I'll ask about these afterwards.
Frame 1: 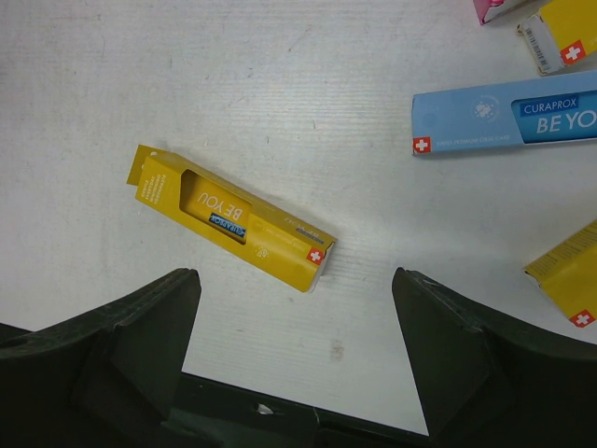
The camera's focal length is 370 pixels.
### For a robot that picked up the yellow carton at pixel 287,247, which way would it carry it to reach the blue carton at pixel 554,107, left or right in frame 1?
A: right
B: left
A

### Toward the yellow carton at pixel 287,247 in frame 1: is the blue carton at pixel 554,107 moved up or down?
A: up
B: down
B

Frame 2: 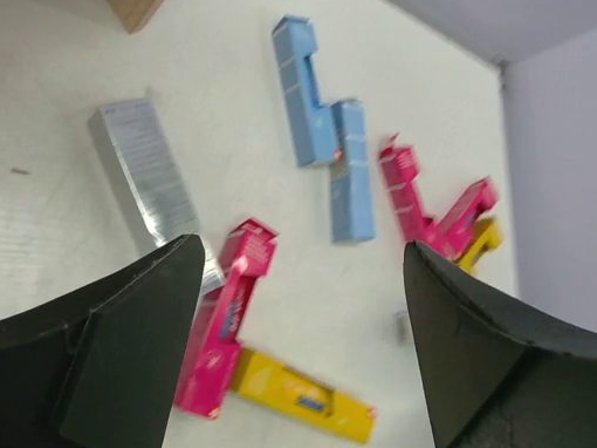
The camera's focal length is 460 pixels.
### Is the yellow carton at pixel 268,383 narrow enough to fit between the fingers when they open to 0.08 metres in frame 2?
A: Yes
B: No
A

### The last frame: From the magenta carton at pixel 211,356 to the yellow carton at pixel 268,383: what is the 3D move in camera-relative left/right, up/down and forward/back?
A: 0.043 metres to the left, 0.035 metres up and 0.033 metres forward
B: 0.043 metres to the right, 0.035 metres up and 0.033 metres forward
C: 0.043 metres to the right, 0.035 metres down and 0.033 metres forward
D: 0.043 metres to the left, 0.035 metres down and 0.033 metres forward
C

